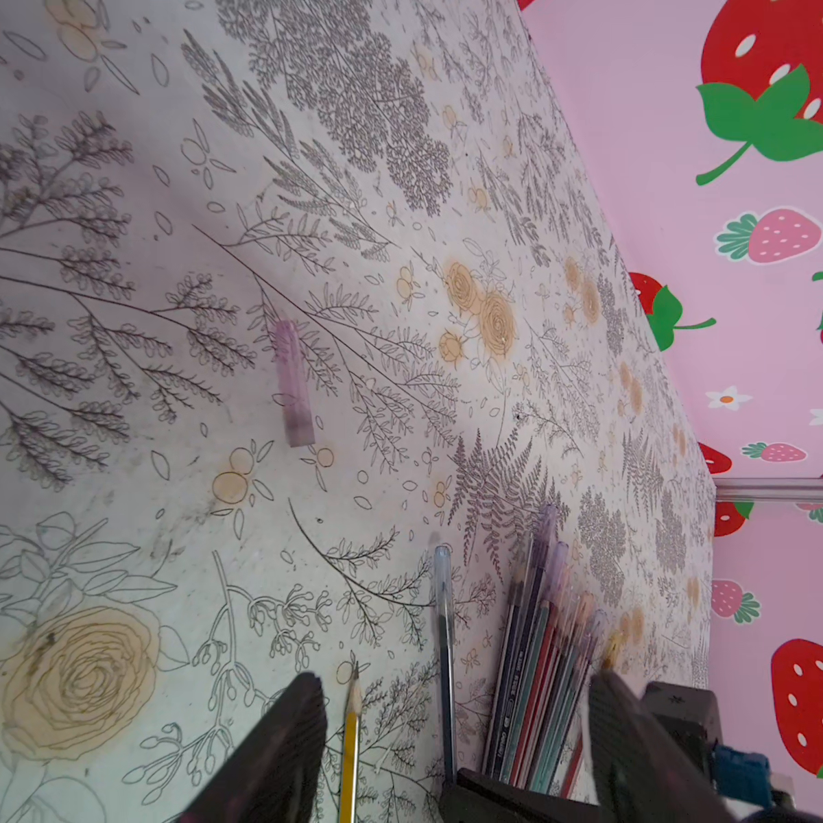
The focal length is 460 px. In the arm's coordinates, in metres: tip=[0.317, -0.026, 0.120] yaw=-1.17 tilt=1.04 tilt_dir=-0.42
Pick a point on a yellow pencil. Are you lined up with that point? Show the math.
Yellow pencil: pixel (357, 698)
Spot straight below the gripper: (223, 614)
Offset right in the picture ~ 0.058 m
Offset up in the picture ~ -0.042 m
Picture right, in the arm's axes = (cos(yaw), sin(yaw)) = (cos(-1.17), sin(-1.17)) = (0.390, -0.921)
Picture up, in the arm's axes = (-sin(yaw), cos(yaw)) = (0.921, 0.390)
Move = offset right * picture right + offset up * picture up = 0.058 * (0.390, -0.921) + (-0.042) * (0.921, 0.390) = (-0.016, -0.070) m
Target = tip + move = (0.317, -0.026) + (-0.016, -0.070) = (0.301, -0.096) m
Length of the move = sqrt((-0.016)**2 + (-0.070)**2) = 0.072 m
Lined up (within 0.02 m)? 0.072 >= 0.02, so no
